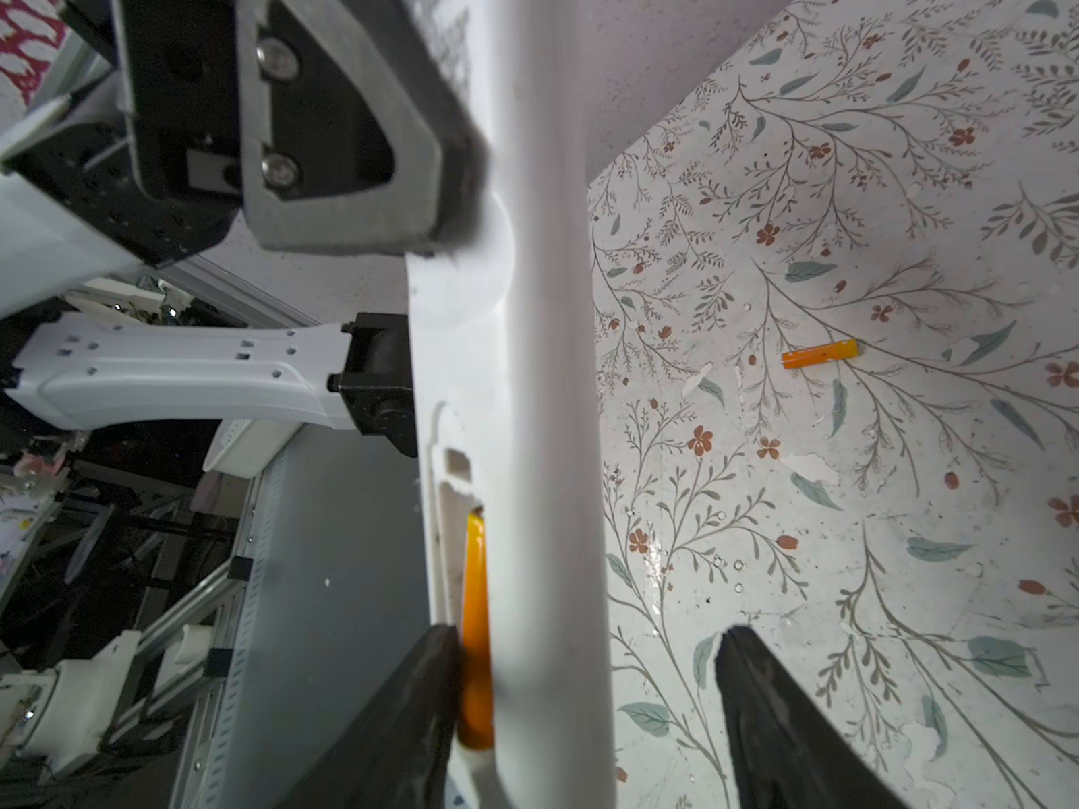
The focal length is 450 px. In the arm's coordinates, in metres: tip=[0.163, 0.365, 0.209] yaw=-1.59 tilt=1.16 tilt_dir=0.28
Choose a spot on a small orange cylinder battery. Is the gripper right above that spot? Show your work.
Small orange cylinder battery: pixel (473, 595)
Going straight down, the gripper lands at: (586, 650)
Error right in the picture ≈ -0.010 m
Error up in the picture ≈ 0.008 m
Picture right, in the arm's axes = (cos(yaw), sin(yaw)) = (cos(-1.59), sin(-1.59)) = (-0.019, -1.000)
Picture up, in the arm's axes = (-sin(yaw), cos(yaw)) = (1.000, -0.019)
Move = error right * picture right + error up * picture up = -0.010 * (-0.019, -1.000) + 0.008 * (1.000, -0.019) = (0.008, 0.010) m
Goal = tip + move = (0.163, 0.365) + (0.008, 0.010) = (0.171, 0.375) m
Length of the move = sqrt(0.008^2 + 0.010^2) = 0.013 m
Lined up (within 0.02 m)? 0.013 < 0.02, so yes
